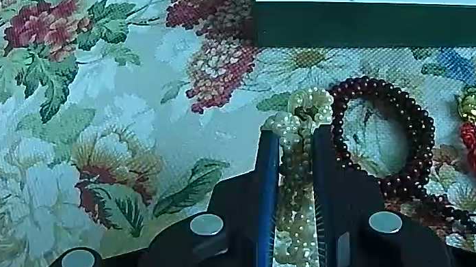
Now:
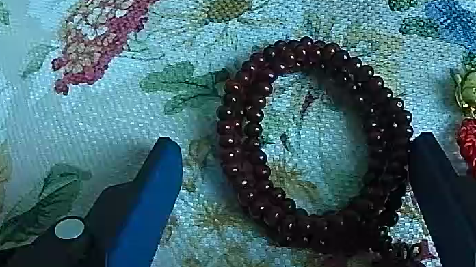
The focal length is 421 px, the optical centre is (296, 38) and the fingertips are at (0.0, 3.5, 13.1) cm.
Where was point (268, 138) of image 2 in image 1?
[346, 137]
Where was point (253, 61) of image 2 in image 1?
[332, 91]
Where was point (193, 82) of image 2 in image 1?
[293, 105]
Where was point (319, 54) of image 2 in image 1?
[375, 86]
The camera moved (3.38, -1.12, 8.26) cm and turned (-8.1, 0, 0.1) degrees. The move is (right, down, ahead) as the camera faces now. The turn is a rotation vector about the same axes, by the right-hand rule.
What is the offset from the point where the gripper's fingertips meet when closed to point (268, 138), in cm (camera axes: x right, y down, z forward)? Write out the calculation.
Match in image 1: (346, 137)
Lens distortion: small
Corrected for the turn = (346, 137) rotated by (8.1, 0, -0.1) degrees = (345, 76)
Parallax in x = 345 - 268 = 77 px
Pixels from centre = 345 - 296 = 49 px
Depth = (focal length * move right - pixels from centre * move ahead) / parallax = (421 * 3.38 - 49 * 8.26) / 77 = (1422.98 - 404.74) / 77 = 1018.24 / 77 = 13.2 cm
Right of the camera = (x - centre x) * depth / focal length = (268 - 296) * 13.2 / 421 = -0.9 cm
Down from the camera = (y - centre y) * depth / focal length = (138 - 38) * 13.2 / 421 = 3.1 cm
Offset = (right, down, depth) - fingertips = (-0.9, 3.1, 13.2) - (0.0, 3.5, 13.1) = (-0.9, -0.4, 0.1) cm
Between the fingers? yes
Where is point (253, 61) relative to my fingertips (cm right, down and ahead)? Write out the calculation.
Match in image 1: (332, 91)
Lens distortion: small
Corrected for the turn = (332, 91) rotated by (8.1, 0, -0.1) degrees = (332, 31)
Parallax in x = 332 - 253 = 79 px
Pixels from centre = 332 - 296 = 36 px
Depth = (focal length * move right - pixels from centre * move ahead) / parallax = (421 * 3.38 - 36 * 8.26) / 79 = (1422.98 - 297.36) / 79 = 1125.62 / 79 = 14.2 cm
Right of the camera = (x - centre x) * depth / focal length = (253 - 296) * 14.2 / 421 = -1.5 cm
Down from the camera = (y - centre y) * depth / focal length = (61 - 38) * 14.2 / 421 = 0.8 cm
Offset = (right, down, depth) - fingertips = (-1.5, 0.8, 14.2) - (0.0, 3.5, 13.1) = (-1.5, -2.7, 1.1) cm
Between the fingers? no
